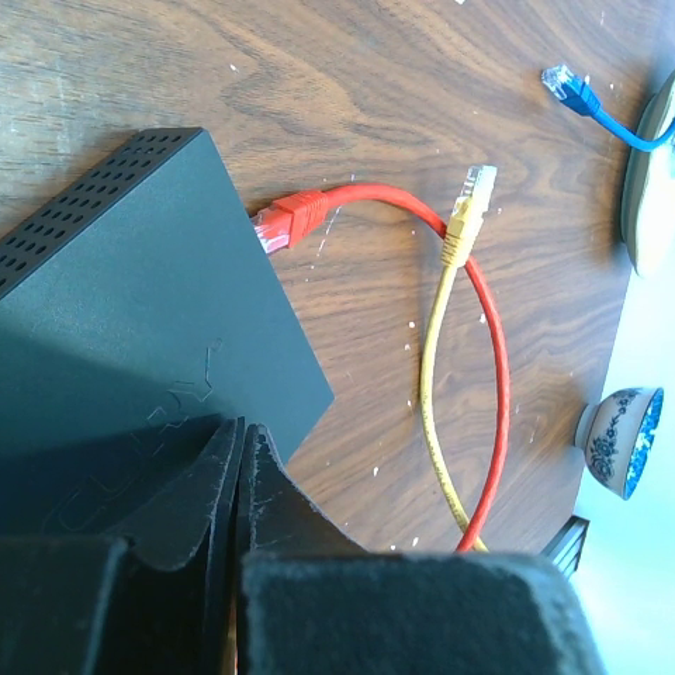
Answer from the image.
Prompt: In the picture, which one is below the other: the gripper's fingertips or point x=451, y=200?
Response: The gripper's fingertips

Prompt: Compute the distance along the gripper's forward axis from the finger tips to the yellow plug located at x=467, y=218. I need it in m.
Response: Roughly 0.115 metres

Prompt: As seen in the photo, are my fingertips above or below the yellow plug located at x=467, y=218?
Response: Below

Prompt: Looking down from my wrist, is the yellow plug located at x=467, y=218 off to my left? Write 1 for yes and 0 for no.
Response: 0

